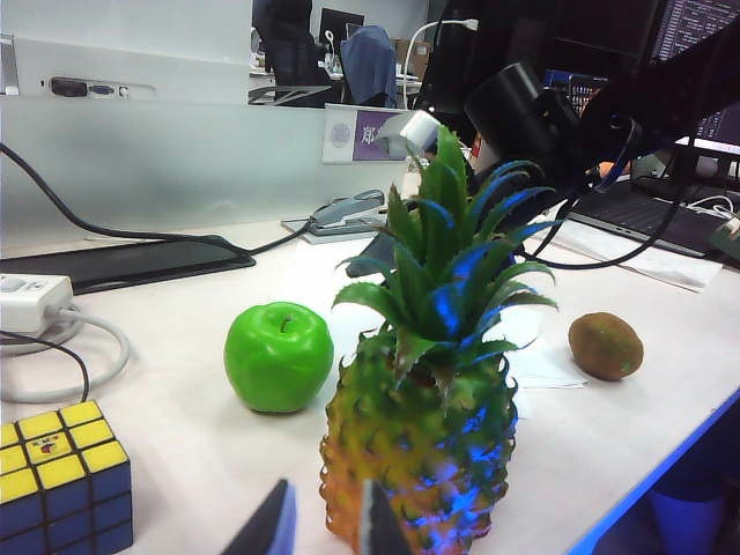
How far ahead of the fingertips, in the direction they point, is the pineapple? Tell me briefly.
0.115 m forward.
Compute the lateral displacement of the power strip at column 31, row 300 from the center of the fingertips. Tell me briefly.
0.263 m left, approximately.
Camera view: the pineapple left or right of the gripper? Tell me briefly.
Confirmed: right.
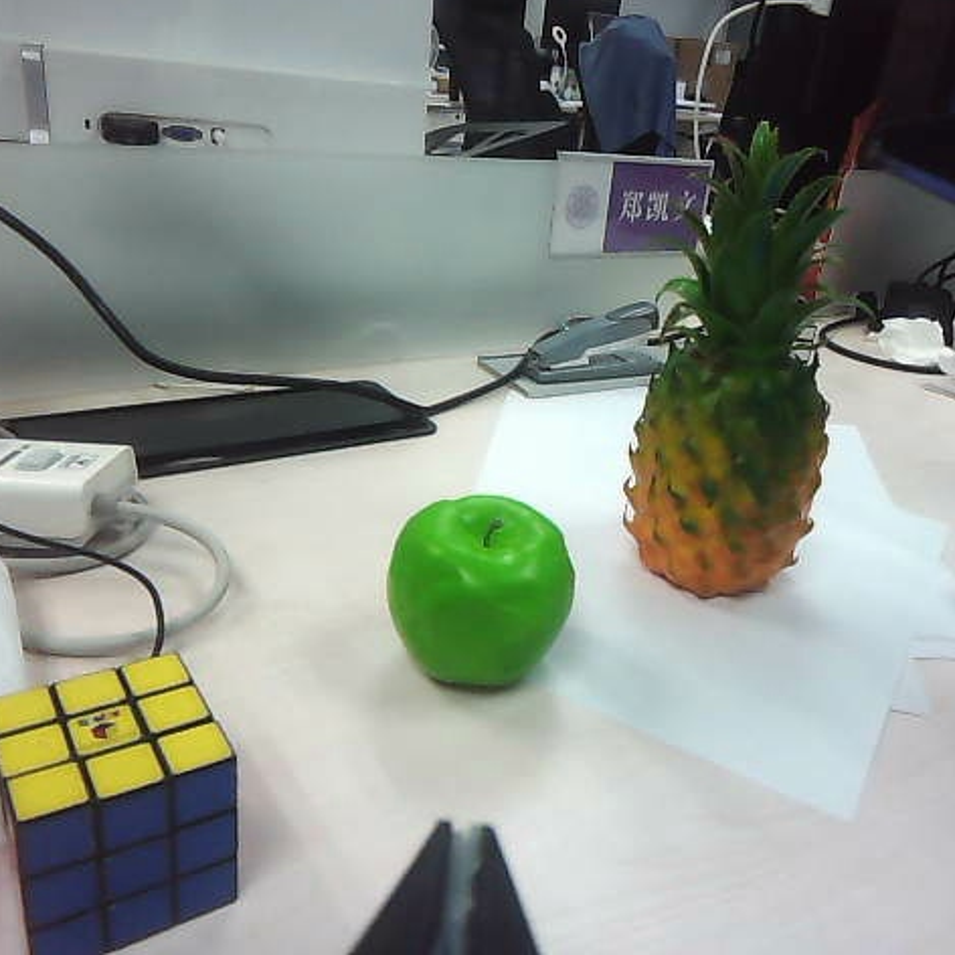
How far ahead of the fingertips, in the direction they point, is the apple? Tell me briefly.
0.231 m forward.
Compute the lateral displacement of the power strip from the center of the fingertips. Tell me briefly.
0.229 m left, approximately.
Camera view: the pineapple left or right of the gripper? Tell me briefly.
Confirmed: right.
